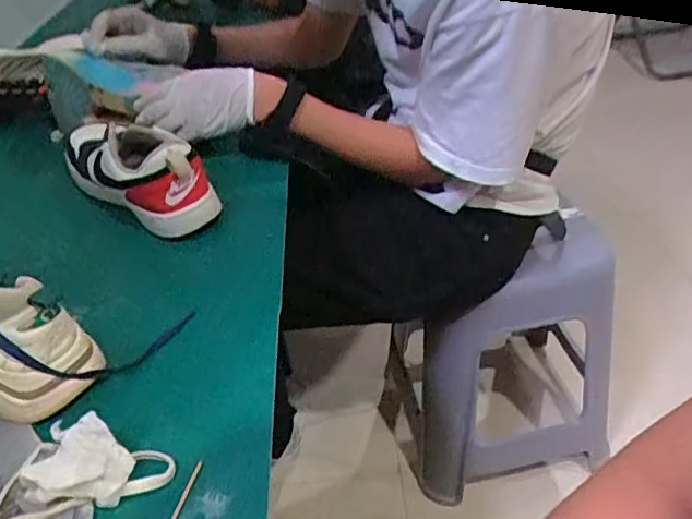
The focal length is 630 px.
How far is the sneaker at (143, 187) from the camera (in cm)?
70.1
